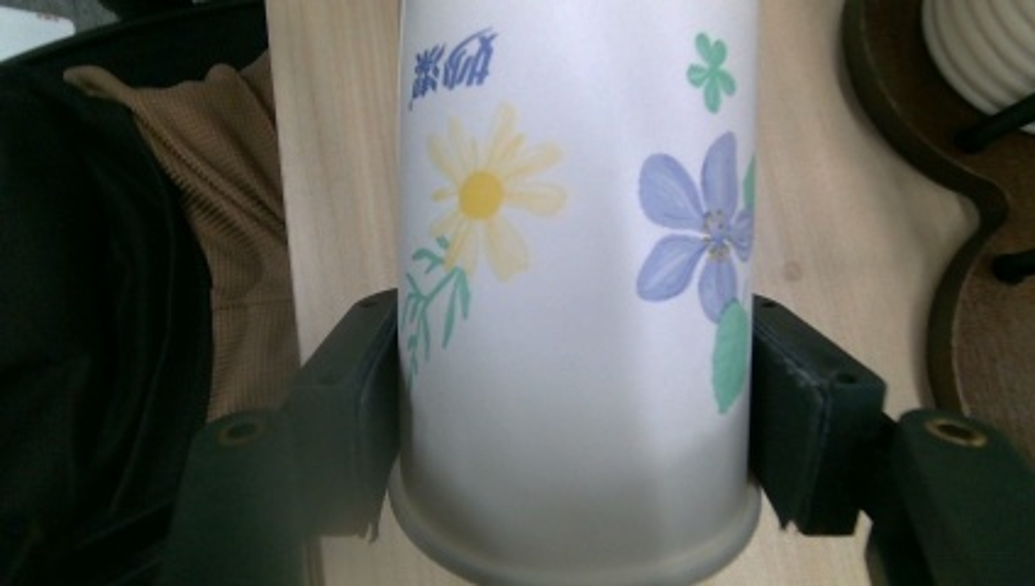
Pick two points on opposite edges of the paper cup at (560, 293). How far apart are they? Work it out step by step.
True size ~ 4.1 cm
Edge pixels: (401, 293), (748, 293)
Apparent size = 748 - 401 = 347 px
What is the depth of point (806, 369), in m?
0.06
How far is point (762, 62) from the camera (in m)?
0.17
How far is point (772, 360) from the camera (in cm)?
6.9
